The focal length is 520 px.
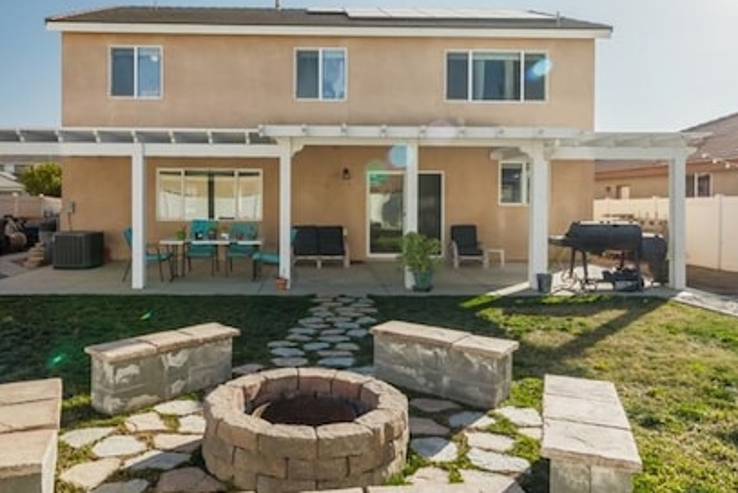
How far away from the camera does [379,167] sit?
12912 millimetres

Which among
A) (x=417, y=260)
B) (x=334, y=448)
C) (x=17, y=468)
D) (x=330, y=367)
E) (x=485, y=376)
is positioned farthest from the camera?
(x=417, y=260)

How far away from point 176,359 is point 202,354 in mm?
260

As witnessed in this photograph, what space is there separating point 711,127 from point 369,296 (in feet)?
65.0

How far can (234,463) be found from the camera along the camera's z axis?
298 centimetres

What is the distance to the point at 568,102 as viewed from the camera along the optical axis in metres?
13.0

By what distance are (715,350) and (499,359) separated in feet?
11.0

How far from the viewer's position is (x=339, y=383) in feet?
12.0

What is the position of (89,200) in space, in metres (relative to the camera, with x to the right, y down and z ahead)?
(-6.76, -1.13, 11.92)

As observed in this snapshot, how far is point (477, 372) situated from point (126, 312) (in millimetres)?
5234

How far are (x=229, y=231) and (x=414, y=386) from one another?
8.40 m

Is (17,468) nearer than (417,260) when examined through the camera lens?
Yes

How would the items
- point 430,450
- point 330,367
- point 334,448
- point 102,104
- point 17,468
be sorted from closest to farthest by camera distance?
point 17,468 < point 334,448 < point 430,450 < point 330,367 < point 102,104

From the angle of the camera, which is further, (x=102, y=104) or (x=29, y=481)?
(x=102, y=104)

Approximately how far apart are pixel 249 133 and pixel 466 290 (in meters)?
4.79

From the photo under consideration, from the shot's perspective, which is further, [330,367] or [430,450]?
[330,367]

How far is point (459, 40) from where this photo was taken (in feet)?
41.3

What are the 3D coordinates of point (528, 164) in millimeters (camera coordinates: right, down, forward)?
(3840, -2056, 13071)

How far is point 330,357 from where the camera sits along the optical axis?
553 cm

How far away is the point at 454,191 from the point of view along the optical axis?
43.1ft

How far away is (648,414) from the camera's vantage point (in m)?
4.38

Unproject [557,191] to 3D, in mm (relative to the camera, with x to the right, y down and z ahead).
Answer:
(4571, -1403, 13262)

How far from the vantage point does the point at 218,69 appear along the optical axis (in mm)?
11982
